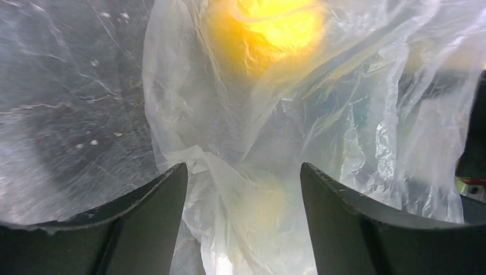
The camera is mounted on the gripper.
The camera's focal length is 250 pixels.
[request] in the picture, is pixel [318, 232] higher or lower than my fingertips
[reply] Lower.
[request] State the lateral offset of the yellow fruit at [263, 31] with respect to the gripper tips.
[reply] Right: 14 millimeters.
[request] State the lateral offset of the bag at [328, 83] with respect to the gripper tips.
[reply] Right: 67 millimeters.
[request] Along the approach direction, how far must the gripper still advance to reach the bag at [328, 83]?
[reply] Approximately 78 millimeters.
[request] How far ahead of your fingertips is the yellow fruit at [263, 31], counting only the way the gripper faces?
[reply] Approximately 88 millimeters.
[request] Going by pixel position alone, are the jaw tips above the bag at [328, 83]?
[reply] No.
